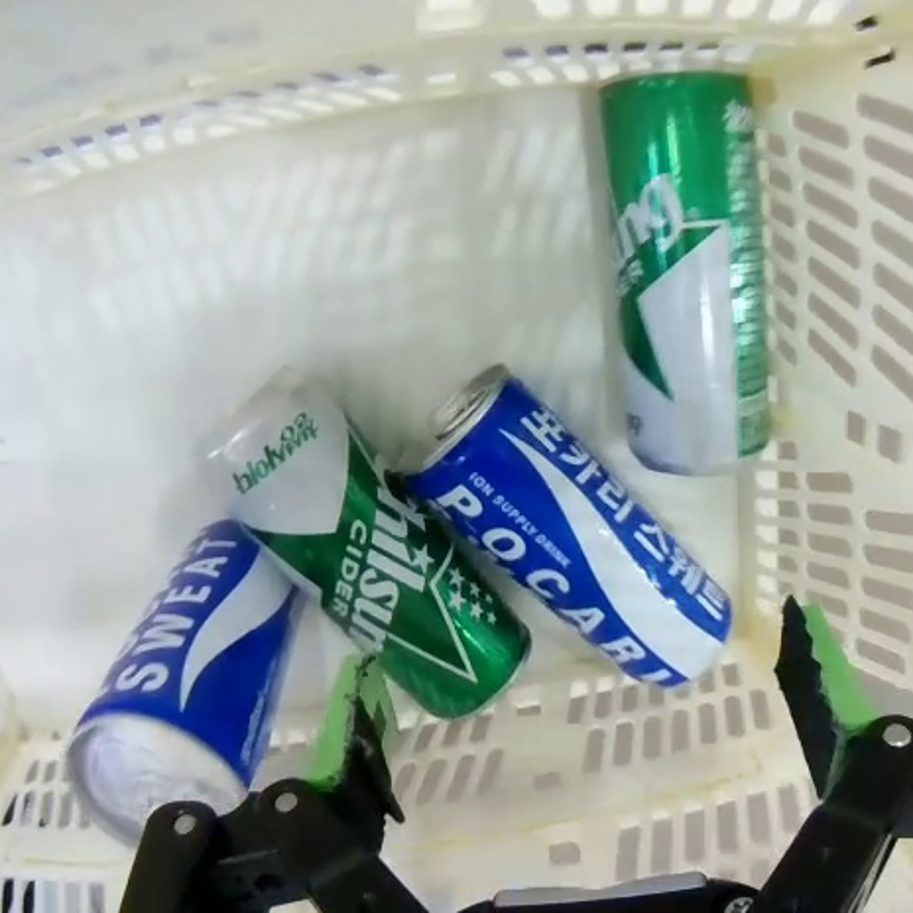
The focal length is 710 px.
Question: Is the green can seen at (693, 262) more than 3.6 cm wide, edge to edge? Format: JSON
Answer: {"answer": true}

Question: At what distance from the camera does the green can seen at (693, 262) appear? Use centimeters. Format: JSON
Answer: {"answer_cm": 21.6}

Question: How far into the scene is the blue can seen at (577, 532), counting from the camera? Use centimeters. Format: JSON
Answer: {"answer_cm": 23.3}

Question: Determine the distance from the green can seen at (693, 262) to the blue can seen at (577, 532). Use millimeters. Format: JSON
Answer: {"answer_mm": 94}

